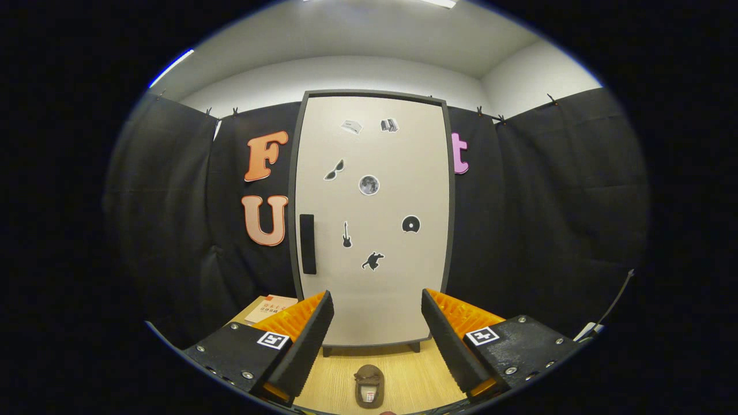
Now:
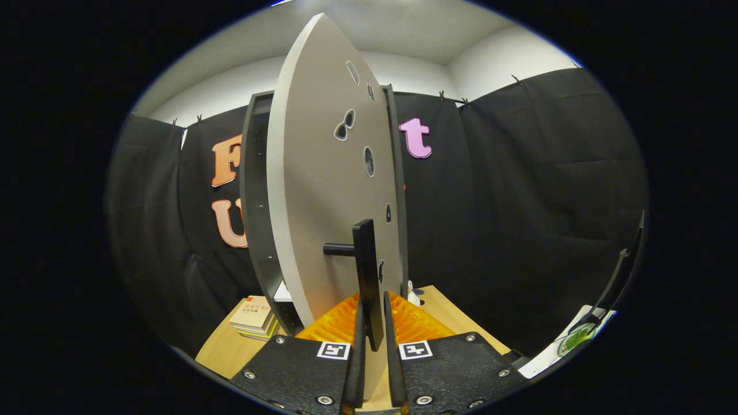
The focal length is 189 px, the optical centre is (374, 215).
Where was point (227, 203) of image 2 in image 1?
[258, 199]
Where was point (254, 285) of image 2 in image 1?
[275, 285]
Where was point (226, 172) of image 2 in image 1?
[261, 168]
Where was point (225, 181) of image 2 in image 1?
[259, 177]
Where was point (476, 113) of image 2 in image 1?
[512, 131]
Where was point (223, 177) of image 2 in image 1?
[257, 173]
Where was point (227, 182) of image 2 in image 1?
[261, 178]
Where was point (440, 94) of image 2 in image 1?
[478, 110]
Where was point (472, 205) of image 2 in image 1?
[500, 223]
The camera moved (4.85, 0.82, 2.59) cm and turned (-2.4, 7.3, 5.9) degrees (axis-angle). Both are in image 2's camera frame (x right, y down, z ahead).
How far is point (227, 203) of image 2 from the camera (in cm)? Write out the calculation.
In image 1: (258, 199)
Lens distortion: too large to triangulate
Depth ≈ 75.7 cm
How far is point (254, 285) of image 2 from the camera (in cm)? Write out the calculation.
In image 1: (275, 285)
Lens distortion: too large to triangulate
Depth ≈ 82.4 cm
